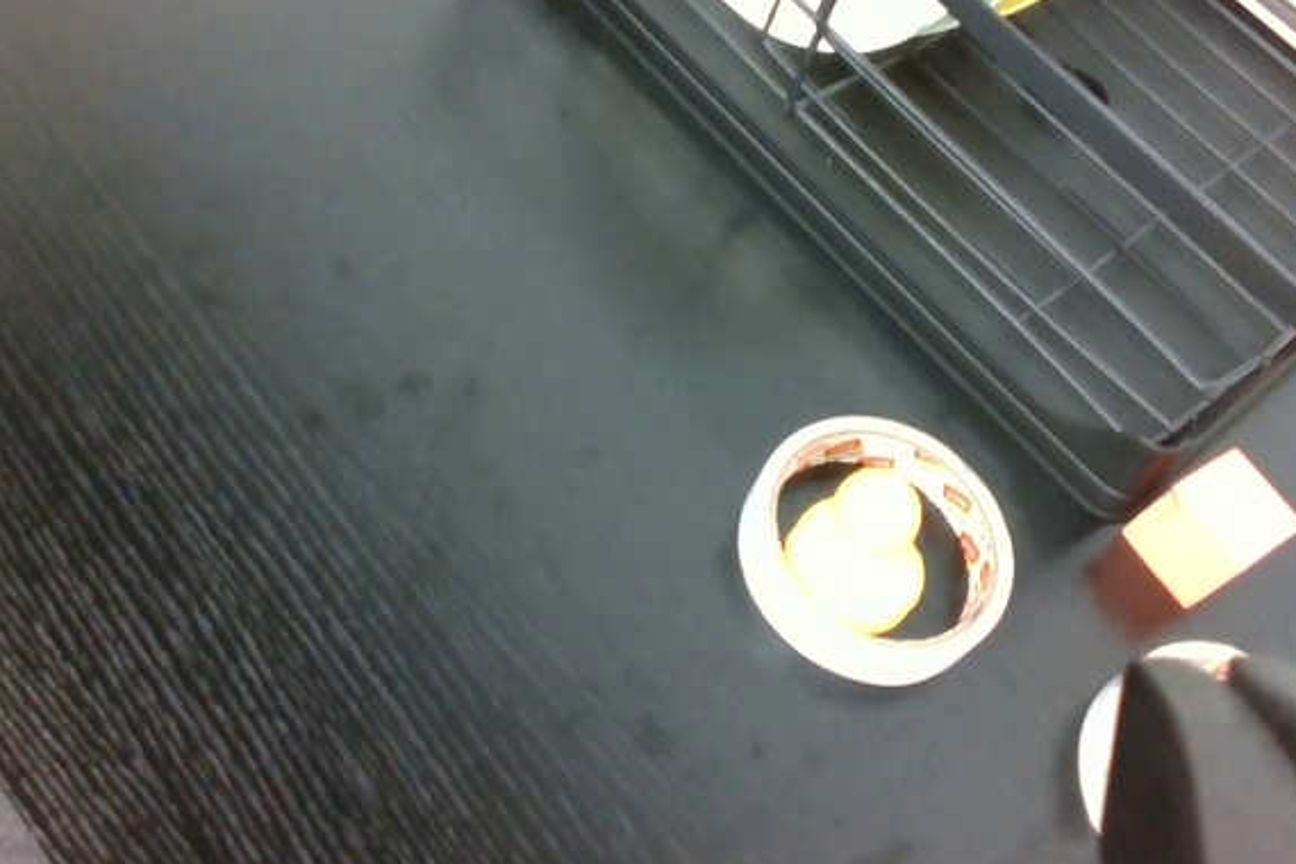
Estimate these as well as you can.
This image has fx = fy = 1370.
[INFO] the rack range from camera: 60.3 centimeters
[INFO] the tape roll seen at (844, 439) camera distance: 48.5 centimeters
[INFO] the tape roll seen at (844, 439) - width: 9.0 centimeters
